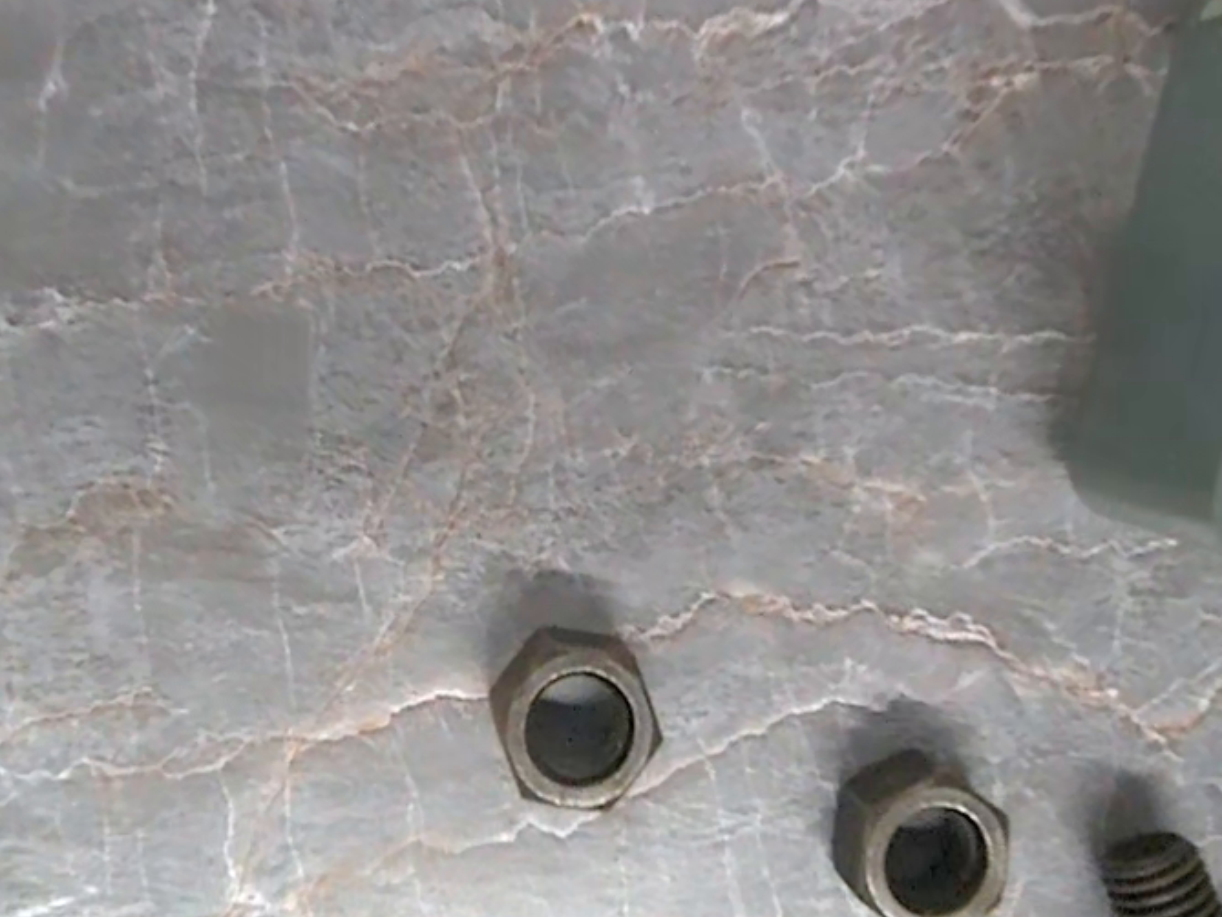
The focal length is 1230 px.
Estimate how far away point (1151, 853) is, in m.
0.171
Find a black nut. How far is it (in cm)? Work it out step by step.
Pixel: (567, 700)
Edges: (544, 628), (604, 807)
Apparent size = sqrt((604 - 544)**2 + (807 - 628)**2) = 189 px
Actual size ~ 2.4 cm
Distance = focal length * actual size / apparent size = 1230 * 2.4 / 189 = 15.6 cm
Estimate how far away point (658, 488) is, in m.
0.172
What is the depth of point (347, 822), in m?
0.174
